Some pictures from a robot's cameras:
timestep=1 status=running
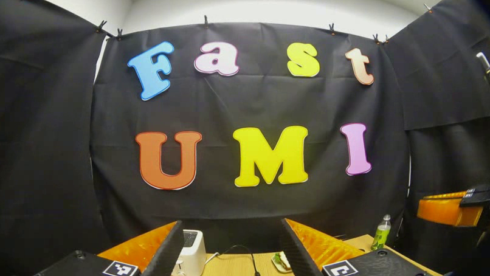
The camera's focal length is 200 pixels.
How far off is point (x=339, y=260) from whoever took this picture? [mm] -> 76 millimeters.
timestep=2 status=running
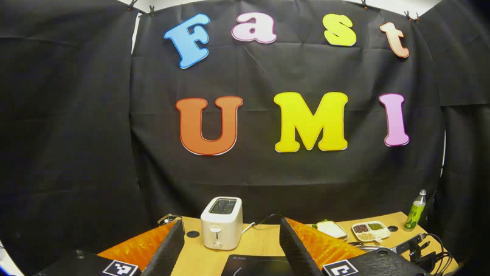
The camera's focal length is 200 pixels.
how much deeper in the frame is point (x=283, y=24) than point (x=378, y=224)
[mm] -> 227 millimeters.
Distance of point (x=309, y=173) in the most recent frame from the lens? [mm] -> 795 millimeters.
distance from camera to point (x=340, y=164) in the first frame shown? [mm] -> 827 millimeters.
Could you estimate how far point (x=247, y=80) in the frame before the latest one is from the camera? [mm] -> 865 millimeters.
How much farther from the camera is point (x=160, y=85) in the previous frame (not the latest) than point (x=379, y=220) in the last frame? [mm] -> 222 millimeters.
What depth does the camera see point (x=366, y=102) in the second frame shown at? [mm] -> 760 millimeters.
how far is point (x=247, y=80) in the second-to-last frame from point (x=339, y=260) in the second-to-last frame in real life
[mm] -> 875 millimeters.
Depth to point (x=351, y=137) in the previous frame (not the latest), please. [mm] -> 842 millimeters.
